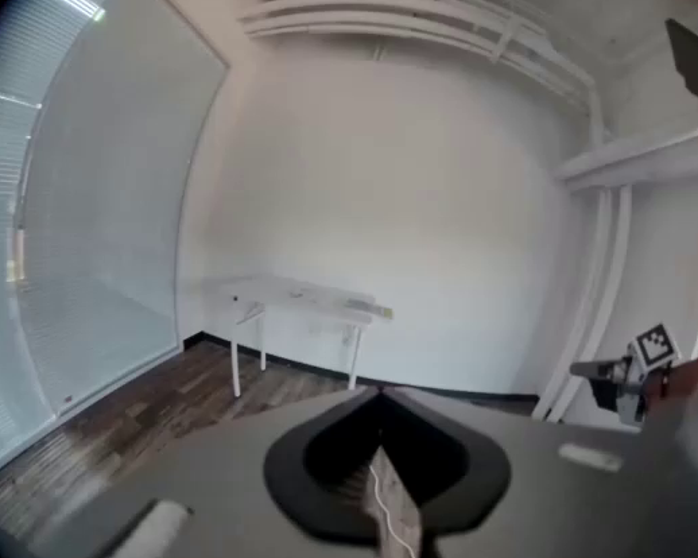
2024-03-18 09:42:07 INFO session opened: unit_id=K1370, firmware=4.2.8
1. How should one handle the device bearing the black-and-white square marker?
Gently, without covering the marker
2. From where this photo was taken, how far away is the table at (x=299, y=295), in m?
around 1.01 m
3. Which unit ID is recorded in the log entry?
K1370
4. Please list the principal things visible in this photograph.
White table, pale wall, overhead pipes, wood-look floor, glass panel, fiducial marker
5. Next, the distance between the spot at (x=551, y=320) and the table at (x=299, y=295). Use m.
around 1.80 m
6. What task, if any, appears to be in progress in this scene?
No specific task is evident; the camera simply looks across a mostly empty room.
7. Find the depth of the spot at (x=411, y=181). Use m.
around 1.23 m
